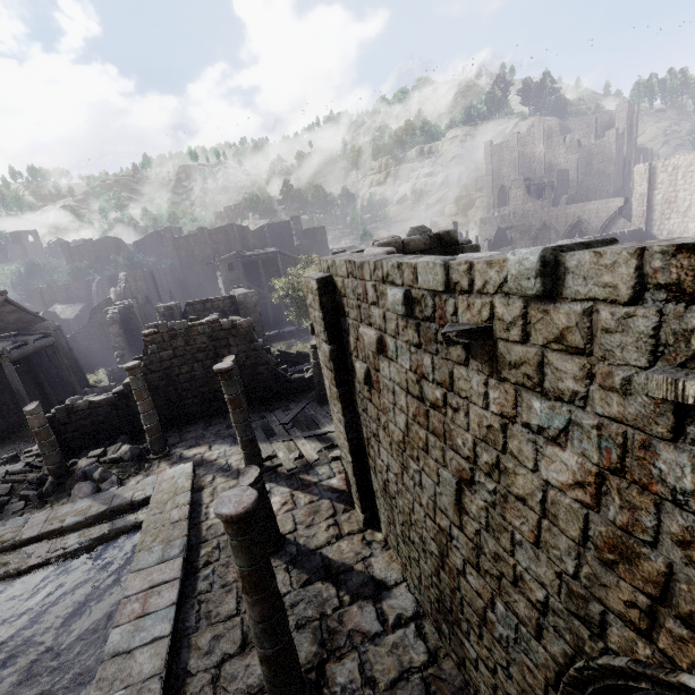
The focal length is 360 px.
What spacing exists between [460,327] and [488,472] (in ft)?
5.61

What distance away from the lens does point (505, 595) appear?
4356mm

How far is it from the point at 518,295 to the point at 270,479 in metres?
11.0

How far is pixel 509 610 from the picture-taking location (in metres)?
4.33

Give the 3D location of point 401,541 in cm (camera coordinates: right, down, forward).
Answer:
(112, 402, 757)

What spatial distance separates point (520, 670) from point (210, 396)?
15.6 m

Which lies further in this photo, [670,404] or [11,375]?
[11,375]

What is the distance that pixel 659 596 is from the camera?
251 centimetres

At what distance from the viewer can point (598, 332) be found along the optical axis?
250 centimetres

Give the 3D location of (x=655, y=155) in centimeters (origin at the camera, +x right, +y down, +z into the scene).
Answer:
(5842, -3636, 6951)

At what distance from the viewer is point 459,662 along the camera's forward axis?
611cm

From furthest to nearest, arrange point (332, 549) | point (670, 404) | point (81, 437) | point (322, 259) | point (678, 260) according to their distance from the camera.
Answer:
point (81, 437)
point (332, 549)
point (322, 259)
point (670, 404)
point (678, 260)

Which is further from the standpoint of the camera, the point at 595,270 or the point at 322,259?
the point at 322,259

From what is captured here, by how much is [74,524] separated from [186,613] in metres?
5.95

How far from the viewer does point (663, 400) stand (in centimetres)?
220

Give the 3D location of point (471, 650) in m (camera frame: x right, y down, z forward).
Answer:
(1.88, 4.61, 5.58)

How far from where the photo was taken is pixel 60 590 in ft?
30.3

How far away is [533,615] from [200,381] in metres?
15.9

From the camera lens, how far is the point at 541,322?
2945 mm

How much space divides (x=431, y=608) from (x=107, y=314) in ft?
99.6

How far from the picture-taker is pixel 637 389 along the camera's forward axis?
2.33 metres

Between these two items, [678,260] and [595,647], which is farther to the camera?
[595,647]

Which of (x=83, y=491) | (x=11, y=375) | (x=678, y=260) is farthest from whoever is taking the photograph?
(x=11, y=375)
